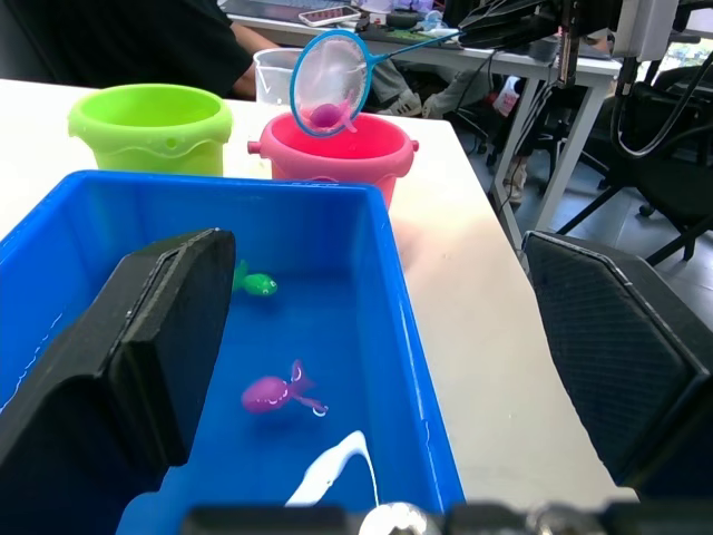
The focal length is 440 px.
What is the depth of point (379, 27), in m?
1.119
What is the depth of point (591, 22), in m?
0.303
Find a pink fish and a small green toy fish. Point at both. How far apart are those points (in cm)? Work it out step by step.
Pink fish: at (269, 395), depth ≈ 20.9 cm
Small green toy fish: at (261, 284), depth ≈ 27.7 cm
Gap across the image ≈ 5.3 cm
Depth gap = 27.7 − 20.9 = 6.8 cm
Distance = √(gap across the image² + depth gap²) = √(5.3² + 6.8²) = 8.6 cm
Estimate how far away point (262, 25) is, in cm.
104.7
